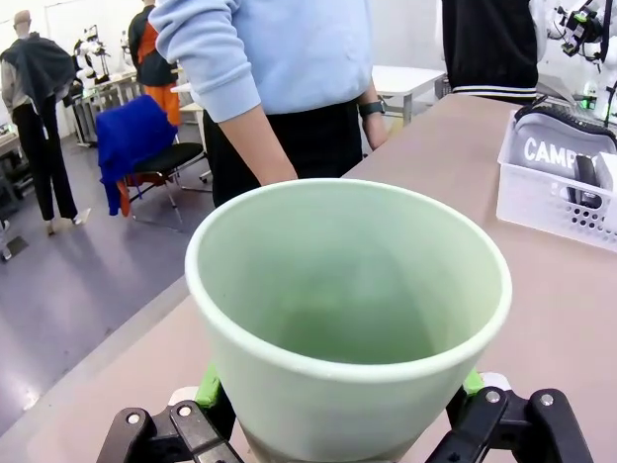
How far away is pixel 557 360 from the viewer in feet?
0.71

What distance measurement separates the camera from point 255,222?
0.407 feet

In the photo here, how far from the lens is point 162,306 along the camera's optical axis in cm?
150.9

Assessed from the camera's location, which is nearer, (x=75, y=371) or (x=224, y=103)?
(x=224, y=103)

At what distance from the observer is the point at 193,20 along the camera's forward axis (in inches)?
16.32

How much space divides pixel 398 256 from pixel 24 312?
219.4cm

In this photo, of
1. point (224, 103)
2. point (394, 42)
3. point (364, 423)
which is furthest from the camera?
point (394, 42)

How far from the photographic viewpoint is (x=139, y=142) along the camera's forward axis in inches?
81.00

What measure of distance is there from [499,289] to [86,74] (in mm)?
5256

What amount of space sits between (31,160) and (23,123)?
0.930 feet

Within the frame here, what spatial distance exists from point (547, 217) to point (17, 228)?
137.13 inches

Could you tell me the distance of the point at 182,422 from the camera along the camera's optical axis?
0.303 ft

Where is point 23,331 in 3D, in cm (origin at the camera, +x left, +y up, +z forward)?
(150.6, -50.3, 139.9)

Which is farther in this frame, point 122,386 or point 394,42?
point 394,42

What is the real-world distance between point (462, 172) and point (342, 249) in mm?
428

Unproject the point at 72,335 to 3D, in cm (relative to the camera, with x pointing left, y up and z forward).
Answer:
(111.9, -47.7, 138.4)

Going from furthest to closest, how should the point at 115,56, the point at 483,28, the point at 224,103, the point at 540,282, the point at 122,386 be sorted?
1. the point at 115,56
2. the point at 483,28
3. the point at 224,103
4. the point at 540,282
5. the point at 122,386

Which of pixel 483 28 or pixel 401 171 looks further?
pixel 483 28

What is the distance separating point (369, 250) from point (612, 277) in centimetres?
33.2

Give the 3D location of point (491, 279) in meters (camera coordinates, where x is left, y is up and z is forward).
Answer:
(-0.051, -0.013, 0.089)

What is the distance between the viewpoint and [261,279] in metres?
0.13

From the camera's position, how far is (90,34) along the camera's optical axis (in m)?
3.86

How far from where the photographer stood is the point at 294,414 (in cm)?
7.8
